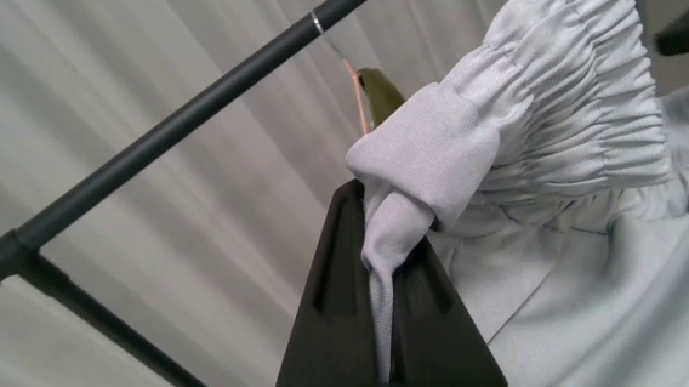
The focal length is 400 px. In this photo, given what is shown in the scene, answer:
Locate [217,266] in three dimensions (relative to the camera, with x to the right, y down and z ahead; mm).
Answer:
(-357, 207, 1090)

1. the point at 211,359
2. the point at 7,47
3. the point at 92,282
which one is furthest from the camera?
the point at 211,359

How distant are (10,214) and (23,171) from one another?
0.309 feet

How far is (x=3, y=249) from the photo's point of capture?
326 millimetres

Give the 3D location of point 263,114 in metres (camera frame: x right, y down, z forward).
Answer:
(-0.213, -0.207, 1.036)

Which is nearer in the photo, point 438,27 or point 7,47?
point 7,47

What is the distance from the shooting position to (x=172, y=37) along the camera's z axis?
86.8cm

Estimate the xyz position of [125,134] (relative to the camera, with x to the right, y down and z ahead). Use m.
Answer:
(-0.490, -0.133, 0.862)

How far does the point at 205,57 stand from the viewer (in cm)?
91.2

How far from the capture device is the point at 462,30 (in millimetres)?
1280

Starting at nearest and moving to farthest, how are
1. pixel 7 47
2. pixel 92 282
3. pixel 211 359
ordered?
pixel 7 47 → pixel 92 282 → pixel 211 359

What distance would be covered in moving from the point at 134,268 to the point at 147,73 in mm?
484

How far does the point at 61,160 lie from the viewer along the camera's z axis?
813 millimetres

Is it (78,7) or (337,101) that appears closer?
(78,7)

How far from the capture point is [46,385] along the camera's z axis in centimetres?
91.8

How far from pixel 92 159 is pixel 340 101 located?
2.073 ft

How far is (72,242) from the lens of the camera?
0.886 meters

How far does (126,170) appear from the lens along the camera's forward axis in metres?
0.362

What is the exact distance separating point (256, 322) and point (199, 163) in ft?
1.718

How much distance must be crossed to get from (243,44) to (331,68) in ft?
0.806

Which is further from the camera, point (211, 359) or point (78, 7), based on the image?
point (211, 359)

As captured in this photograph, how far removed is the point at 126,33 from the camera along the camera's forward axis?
0.822m

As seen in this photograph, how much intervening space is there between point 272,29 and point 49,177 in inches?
23.80
